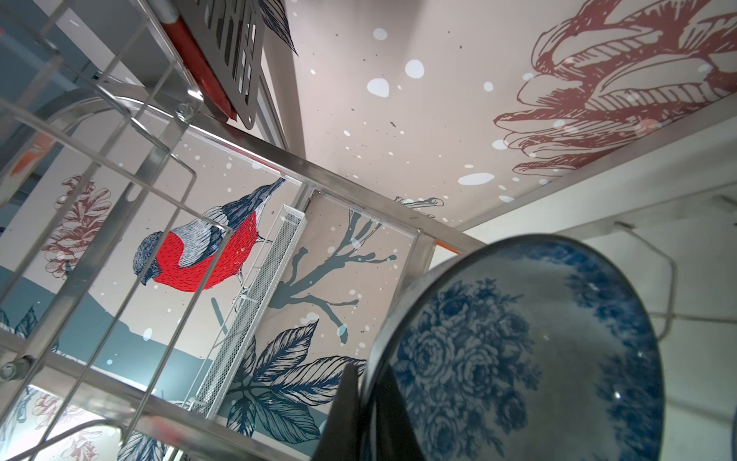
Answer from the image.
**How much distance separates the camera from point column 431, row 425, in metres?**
0.12

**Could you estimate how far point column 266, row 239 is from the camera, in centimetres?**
65

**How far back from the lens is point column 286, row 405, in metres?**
0.59

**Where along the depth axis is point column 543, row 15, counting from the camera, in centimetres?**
20

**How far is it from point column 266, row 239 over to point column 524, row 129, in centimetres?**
58

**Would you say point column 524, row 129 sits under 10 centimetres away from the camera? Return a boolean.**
False

